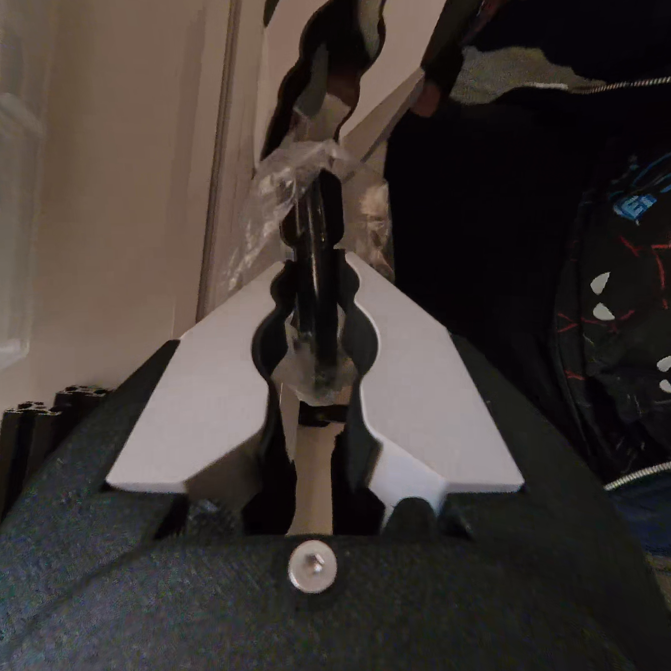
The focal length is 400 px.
depth reading for the spot at <632, 338> ... 32 centimetres.
lens-to-spot at <644, 547> distance ... 36 centimetres.
the spot at <537, 498> depth estimate ... 7 centimetres.
camera depth of the spot at <223, 123> ... 28 centimetres.
line length the spot at <632, 338> to the spot at <644, 547> ... 18 centimetres.
larger camera distance the spot at <317, 526> or the spot at <22, 368> ... The spot at <317, 526>.
the spot at <599, 342> z distance from camera ... 35 centimetres.
